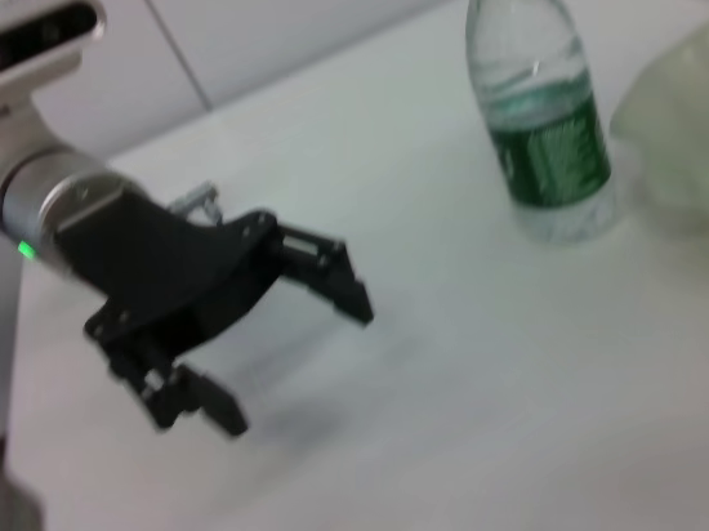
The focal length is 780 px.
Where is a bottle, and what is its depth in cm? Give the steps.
Pixel: (525, 54)
Edge pixels: (475, 96), (585, 62)
Apparent span = √((585 − 475)² + (96 − 62)²) = 115 px
True span ≈ 5.6 cm
Depth = focal length × true span / apparent span = 780 × 5.6 / 115 = 38.0 cm
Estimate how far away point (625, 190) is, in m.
0.46
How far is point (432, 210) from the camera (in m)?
0.51
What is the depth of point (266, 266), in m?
0.33
